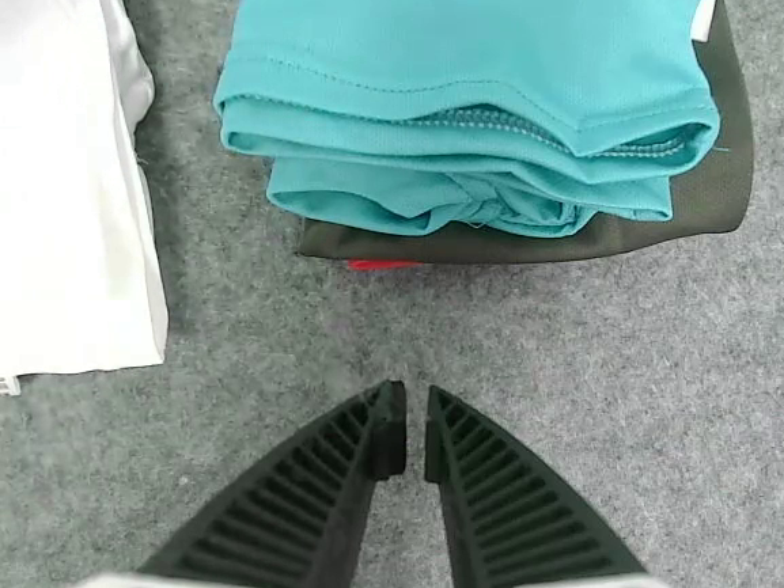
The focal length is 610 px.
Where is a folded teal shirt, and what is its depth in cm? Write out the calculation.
Pixel: (462, 54)
Opposite edges: (215, 105), (715, 105)
Size in pixels = 715 - 215 = 500 px
Physical size ~ 14.3 cm
Depth = focal length * physical size / size in pixels = 610 * 14.3 / 500 = 17.4 cm
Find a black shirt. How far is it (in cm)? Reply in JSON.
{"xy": [544, 246], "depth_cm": 21.2}
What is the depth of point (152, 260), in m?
0.201
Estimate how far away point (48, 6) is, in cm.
20.0
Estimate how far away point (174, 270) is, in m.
0.216
